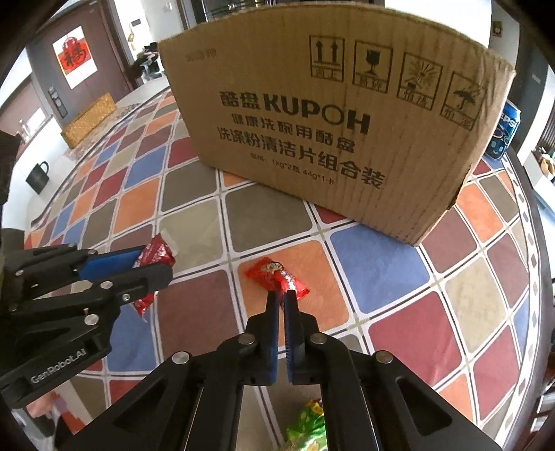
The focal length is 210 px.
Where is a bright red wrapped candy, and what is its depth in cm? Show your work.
Position in the image: (269, 273)
Opposite edges: (253, 263), (304, 297)
Size in pixels = √((304 − 253)² + (297 − 263)²) = 61 px
Real size ≈ 4.4 cm
Depth = focal length × real size / size in pixels = 210 × 4.4 / 61 = 15.1 cm
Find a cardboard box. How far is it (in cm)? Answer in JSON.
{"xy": [330, 138], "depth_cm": 11.1}
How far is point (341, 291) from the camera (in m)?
0.142
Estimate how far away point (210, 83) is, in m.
0.114
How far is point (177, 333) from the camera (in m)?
0.137
